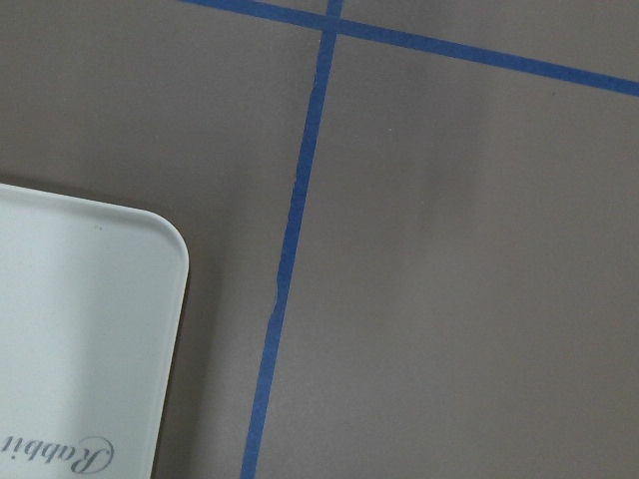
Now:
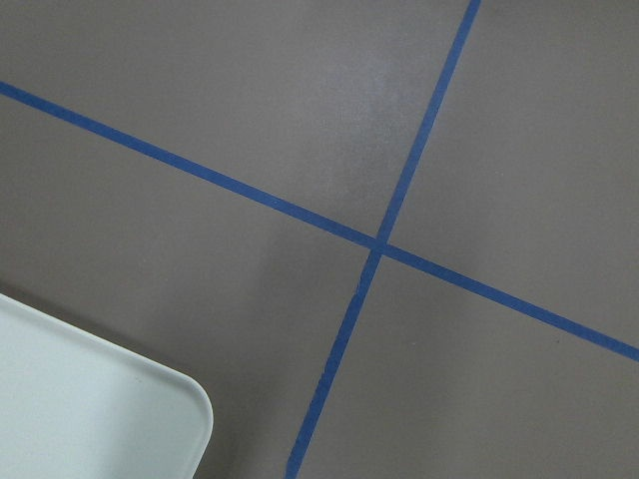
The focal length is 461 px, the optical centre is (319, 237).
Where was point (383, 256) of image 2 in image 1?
[339, 36]
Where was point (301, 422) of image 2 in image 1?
[282, 235]
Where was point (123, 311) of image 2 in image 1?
[59, 159]
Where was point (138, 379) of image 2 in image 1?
[97, 226]
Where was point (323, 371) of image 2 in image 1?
[295, 179]
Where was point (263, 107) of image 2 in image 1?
out of view
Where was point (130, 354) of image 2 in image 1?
[79, 202]
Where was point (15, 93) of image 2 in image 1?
out of view
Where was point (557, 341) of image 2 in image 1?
[552, 94]
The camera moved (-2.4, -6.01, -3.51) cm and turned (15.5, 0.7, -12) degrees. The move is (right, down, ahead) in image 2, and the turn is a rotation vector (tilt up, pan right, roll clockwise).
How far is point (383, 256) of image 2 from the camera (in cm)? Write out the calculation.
In image 1: (339, 36)
Lens distortion: small
With the camera's turn undone = (339, 36) rotated by (-15.5, -0.7, 12) degrees = (358, 178)
Disparity in y = 178 - 256 = -78 px
Pixels from centre = 178 - 237 = -59 px
Depth = (focal length · move down - pixels from centre · move ahead) / disparity = (461 · (-6.01) - (-59) · (-3.51)) / (-78) = (-2770.61 - 207.09) / (-78) = -2977.7 / (-78) = 38.2 cm
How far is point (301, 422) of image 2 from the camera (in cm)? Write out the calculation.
In image 1: (282, 235)
Lens distortion: small
With the camera's turn undone = (282, 235) rotated by (-15.5, -0.7, 12) degrees = (263, 353)
Disparity in y = 353 - 422 = -69 px
Pixels from centre = 353 - 237 = 116 px
Depth = (focal length · move down - pixels from centre · move ahead) / disparity = (461 · (-6.01) - 116 · (-3.51)) / (-69) = (-2770.61 - (-407.16)) / (-69) = -2363.45 / (-69) = 34.3 cm
